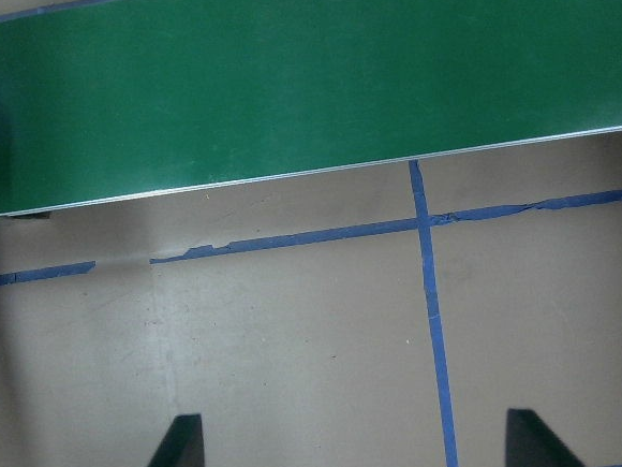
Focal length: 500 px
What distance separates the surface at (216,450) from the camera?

45.6 cm

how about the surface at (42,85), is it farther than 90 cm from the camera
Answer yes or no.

No

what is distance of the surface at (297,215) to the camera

44.9 cm

